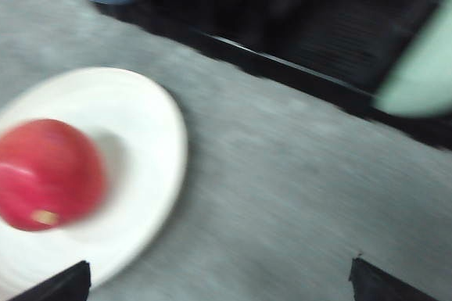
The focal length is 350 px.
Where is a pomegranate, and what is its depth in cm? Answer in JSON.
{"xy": [42, 174], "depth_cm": 22.1}
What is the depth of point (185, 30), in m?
0.307
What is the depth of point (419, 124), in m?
0.222
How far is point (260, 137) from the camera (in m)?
0.265
